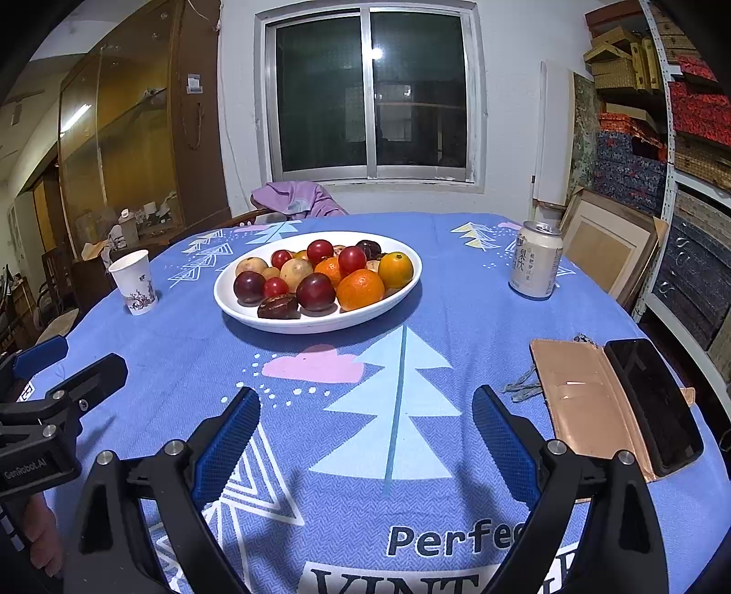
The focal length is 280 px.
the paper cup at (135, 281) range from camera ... 30.0cm
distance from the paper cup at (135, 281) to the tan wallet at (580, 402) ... 53.4cm
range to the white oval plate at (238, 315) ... 24.4cm
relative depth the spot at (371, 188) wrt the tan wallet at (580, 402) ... 115.8cm
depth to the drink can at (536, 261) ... 29.2cm
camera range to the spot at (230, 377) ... 22.8cm
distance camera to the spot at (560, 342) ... 23.6cm
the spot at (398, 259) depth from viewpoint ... 27.4cm
